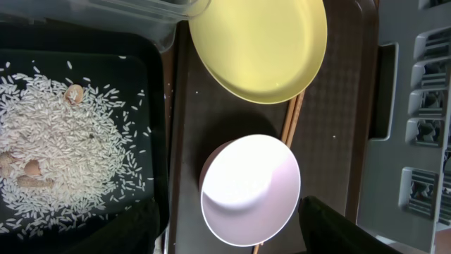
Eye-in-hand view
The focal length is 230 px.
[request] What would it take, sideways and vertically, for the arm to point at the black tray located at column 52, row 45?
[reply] Left 14.8 cm / up 5.0 cm
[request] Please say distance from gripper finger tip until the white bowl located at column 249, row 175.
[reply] 19.3 cm
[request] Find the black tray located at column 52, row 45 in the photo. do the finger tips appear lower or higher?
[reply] Lower
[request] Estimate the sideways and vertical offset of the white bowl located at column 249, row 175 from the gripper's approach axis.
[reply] Right 2.8 cm / down 10.6 cm
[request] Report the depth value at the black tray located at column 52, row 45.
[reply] 19.3 cm
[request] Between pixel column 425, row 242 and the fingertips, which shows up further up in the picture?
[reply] The fingertips
